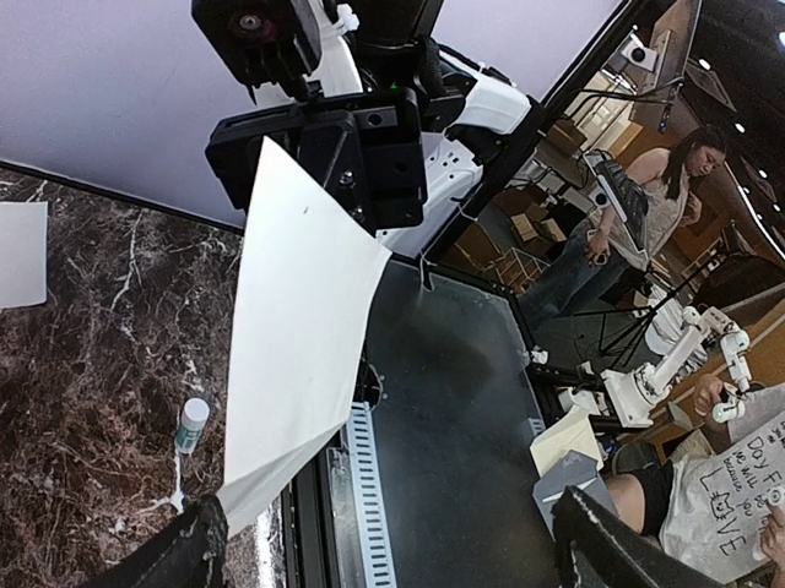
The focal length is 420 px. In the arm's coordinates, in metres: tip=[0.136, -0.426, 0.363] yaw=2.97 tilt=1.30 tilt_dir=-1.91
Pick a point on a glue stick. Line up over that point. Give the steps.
Glue stick: pixel (194, 415)
Going straight down, the gripper lands: below the image
Error right in the image ≈ -0.047 m
Error up in the image ≈ 0.145 m
Image right, in the arm's axes = (cos(yaw), sin(yaw)) = (cos(2.97), sin(2.97)) = (-0.985, 0.171)
Image up, in the arm's axes = (-sin(yaw), cos(yaw)) = (-0.171, -0.985)
Move = error right · image right + error up · image up = -0.047 · (-0.985, 0.171) + 0.145 · (-0.171, -0.985) = (0.022, -0.151) m
Goal = tip + move = (0.136, -0.426) + (0.022, -0.151) = (0.158, -0.577) m
Distance to move = √(0.022² + (-0.151)²) = 0.153 m
Lined up already (within 0.02 m)? 0.153 ≥ 0.02, so no
